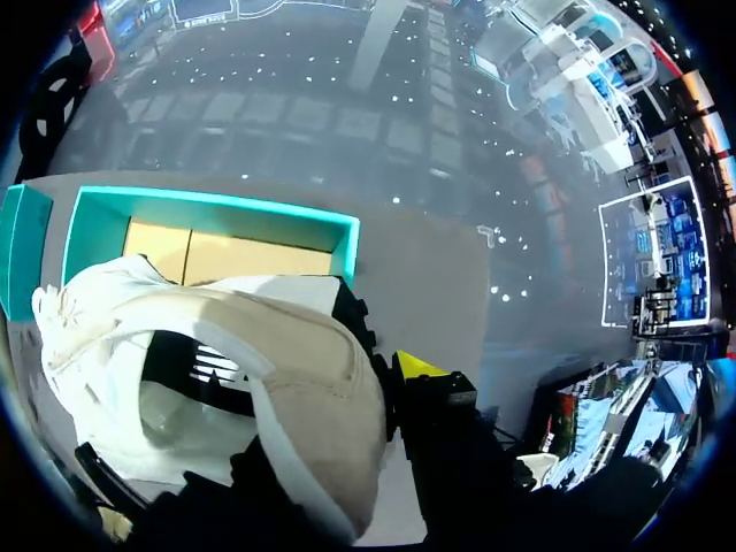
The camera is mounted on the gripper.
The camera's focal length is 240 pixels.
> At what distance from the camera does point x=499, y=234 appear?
444 mm
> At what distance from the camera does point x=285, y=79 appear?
345 mm
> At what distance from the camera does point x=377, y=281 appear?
354 mm
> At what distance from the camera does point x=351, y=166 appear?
363 mm
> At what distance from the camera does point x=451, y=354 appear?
376 mm
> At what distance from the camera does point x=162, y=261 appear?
258 mm
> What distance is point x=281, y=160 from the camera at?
332 mm
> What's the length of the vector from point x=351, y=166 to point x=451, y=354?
349 mm
